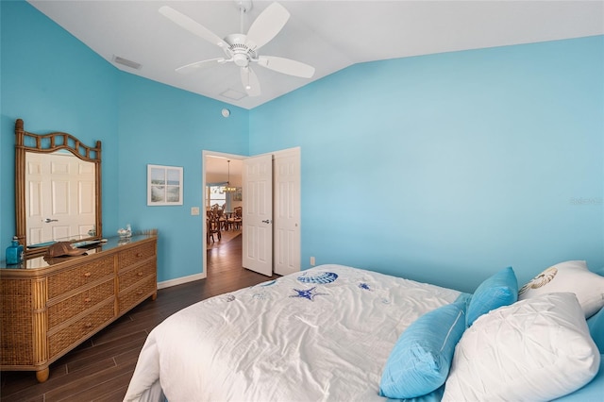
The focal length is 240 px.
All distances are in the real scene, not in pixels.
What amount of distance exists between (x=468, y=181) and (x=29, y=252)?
3907 mm

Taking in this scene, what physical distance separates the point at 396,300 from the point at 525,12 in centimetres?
222

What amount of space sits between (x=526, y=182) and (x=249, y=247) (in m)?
3.89

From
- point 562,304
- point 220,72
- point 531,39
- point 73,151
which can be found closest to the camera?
point 562,304

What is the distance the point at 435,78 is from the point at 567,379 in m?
2.61

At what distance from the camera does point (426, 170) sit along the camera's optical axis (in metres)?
2.55

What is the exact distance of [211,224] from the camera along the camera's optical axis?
25.3 feet

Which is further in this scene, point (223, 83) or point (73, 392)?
point (223, 83)

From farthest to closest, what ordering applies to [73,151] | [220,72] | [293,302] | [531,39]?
[220,72] → [73,151] → [531,39] → [293,302]

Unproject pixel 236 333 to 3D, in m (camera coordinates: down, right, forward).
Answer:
(0.65, -0.32, 1.19)

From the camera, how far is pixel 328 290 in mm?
1784

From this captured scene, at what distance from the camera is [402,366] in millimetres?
819

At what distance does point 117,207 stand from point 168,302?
4.60 feet

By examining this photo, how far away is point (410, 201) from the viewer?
2.65 meters

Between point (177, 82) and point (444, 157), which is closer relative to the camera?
point (444, 157)

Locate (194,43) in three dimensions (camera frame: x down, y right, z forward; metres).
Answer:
(-1.67, -1.14, 2.59)

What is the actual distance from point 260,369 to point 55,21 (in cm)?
343

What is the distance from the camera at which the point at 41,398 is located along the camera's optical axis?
1611 mm

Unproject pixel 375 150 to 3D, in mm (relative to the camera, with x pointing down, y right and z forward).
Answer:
(-606, 878, 2928)

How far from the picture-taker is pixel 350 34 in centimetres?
237

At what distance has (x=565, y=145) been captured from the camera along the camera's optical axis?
190cm

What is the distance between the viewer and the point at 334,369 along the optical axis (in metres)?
0.96

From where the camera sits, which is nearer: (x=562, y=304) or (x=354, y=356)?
(x=562, y=304)
